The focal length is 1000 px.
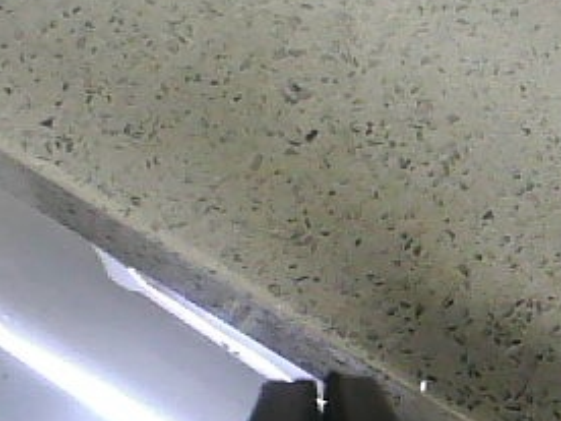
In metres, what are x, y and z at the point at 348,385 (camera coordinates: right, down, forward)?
(0.008, 0.019, 0.111)

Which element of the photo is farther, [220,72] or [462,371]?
[220,72]

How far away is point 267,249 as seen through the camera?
0.24 m

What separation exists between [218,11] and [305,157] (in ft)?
0.16

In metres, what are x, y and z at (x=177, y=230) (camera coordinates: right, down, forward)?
(-0.024, 0.005, 0.239)

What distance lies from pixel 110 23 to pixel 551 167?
0.392ft

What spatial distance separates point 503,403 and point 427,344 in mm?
21

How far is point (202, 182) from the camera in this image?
24.4 centimetres

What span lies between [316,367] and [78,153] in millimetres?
79

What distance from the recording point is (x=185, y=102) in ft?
0.83

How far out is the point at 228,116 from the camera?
9.91 inches

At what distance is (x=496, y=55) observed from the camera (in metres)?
0.26

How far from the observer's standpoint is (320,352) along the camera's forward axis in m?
0.23

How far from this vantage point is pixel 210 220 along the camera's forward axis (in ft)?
0.79

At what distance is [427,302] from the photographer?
229 millimetres

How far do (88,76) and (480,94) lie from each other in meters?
0.10

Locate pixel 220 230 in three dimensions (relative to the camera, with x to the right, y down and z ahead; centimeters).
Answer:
(-1.4, 0.5, 23.8)

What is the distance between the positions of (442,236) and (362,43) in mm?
58

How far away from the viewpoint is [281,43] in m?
0.26
